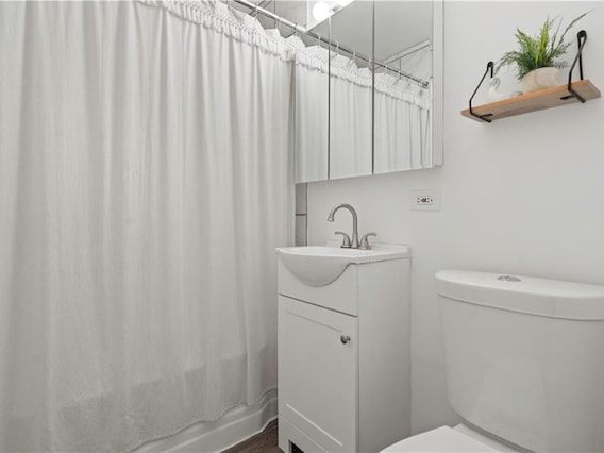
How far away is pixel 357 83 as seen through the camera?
1.65m

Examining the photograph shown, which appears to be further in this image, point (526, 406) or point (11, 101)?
point (11, 101)

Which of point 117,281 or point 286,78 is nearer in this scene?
point 117,281

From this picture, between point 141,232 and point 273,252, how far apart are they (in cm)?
65

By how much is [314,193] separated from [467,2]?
1.05 m

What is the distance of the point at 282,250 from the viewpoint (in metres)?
1.49

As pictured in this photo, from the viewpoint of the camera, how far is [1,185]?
108 centimetres

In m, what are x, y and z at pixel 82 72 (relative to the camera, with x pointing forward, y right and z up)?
(1.23, -0.77, 0.54)

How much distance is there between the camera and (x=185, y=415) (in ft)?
4.86

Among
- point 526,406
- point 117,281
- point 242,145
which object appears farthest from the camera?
point 242,145

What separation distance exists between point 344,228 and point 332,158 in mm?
347

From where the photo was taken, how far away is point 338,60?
68.5 inches

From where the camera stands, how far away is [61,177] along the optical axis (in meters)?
1.19

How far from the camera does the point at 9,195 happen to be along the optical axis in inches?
43.1

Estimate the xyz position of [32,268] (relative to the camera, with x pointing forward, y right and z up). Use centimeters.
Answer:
(115, -88, -14)

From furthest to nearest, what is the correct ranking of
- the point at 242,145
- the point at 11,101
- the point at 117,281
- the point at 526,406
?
the point at 242,145
the point at 117,281
the point at 11,101
the point at 526,406

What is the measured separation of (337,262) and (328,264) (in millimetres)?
38

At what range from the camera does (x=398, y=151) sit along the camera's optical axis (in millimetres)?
1448

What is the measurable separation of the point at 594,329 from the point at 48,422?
162cm

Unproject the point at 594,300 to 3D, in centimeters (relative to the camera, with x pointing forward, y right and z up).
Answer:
(83, 69, -17)

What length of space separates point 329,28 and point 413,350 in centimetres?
157

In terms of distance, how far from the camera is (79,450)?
123 centimetres

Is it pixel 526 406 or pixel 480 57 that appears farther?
pixel 480 57
